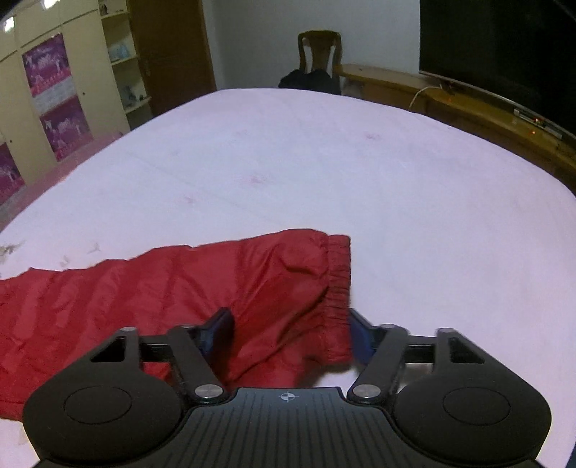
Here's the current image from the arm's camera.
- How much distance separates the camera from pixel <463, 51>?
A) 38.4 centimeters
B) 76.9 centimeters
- B) 76.9 centimeters
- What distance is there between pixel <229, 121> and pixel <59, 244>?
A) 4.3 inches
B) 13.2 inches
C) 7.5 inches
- B) 13.2 inches
